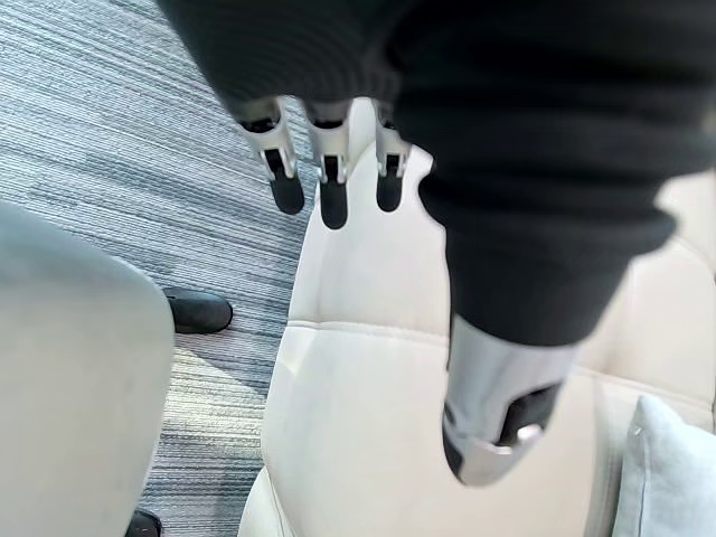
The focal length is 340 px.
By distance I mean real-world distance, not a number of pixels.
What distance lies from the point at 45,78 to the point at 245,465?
0.681 metres

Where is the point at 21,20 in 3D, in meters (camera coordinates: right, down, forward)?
(-0.528, -0.392, 0.503)

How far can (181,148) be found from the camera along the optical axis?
57.0cm

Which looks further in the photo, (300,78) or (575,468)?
(575,468)

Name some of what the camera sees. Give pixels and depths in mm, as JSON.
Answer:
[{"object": "grey cushion", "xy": [671, 474], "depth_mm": 303}]

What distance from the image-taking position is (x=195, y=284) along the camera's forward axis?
555 millimetres

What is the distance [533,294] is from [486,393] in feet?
0.103

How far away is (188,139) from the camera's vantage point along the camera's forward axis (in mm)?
576

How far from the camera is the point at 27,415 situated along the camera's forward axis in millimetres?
97

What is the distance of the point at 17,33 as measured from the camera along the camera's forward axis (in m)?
0.499

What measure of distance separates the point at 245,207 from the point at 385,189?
0.486 metres

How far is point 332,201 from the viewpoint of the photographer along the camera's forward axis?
0.571 ft

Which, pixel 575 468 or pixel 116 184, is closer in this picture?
pixel 575 468

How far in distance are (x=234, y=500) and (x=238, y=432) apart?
10.7 centimetres

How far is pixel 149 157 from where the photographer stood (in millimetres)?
550

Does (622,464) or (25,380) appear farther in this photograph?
(622,464)

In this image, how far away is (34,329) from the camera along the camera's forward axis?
137mm

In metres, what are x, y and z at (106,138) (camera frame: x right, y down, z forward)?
(-0.405, -0.216, 0.531)
